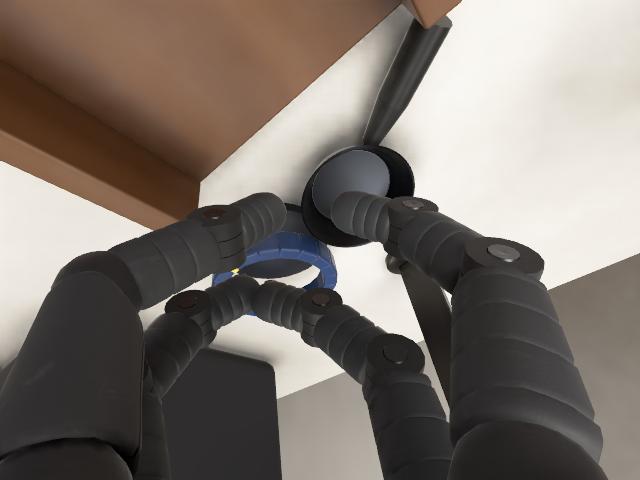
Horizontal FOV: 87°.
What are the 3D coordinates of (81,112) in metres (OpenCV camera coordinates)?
(-0.145, -0.077, 0.203)

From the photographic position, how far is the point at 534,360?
51mm

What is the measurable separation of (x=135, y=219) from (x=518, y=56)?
289 mm

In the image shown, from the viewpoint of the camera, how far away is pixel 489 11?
21.6 cm

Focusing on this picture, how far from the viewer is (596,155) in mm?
334

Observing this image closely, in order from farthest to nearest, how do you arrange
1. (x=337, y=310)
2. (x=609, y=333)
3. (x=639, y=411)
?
(x=609, y=333)
(x=639, y=411)
(x=337, y=310)

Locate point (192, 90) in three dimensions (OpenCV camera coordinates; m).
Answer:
(-0.079, -0.093, 0.208)

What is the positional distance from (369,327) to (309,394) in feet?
4.125

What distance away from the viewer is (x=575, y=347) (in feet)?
7.329

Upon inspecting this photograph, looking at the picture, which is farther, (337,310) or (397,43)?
(397,43)

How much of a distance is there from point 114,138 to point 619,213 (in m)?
0.550

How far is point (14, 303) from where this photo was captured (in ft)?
1.230

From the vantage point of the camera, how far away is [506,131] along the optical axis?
0.293 meters

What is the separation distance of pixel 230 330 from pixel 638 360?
8.604ft

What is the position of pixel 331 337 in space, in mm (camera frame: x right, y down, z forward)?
(4, 33, 112)

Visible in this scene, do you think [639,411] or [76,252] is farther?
[639,411]

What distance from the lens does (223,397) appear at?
49.7 centimetres

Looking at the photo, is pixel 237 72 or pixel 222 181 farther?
pixel 222 181

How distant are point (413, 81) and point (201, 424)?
47.5 centimetres

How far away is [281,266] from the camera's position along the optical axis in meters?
0.375

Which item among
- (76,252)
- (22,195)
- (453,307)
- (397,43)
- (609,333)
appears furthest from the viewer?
(609,333)

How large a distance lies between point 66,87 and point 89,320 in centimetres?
20.2

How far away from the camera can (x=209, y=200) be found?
302 mm
